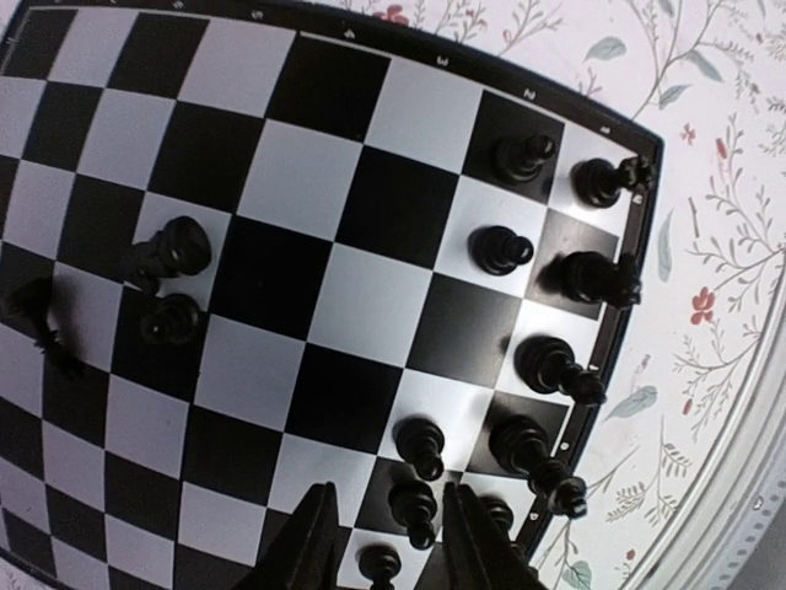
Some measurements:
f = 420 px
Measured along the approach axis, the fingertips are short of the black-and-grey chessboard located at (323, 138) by 6.7 cm.
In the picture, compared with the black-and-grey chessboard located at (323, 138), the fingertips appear lower.
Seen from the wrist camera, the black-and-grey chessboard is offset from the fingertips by 2.1 cm left.
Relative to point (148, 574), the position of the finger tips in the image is higher.
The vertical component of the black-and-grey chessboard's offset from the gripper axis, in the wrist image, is 7.6 cm up.
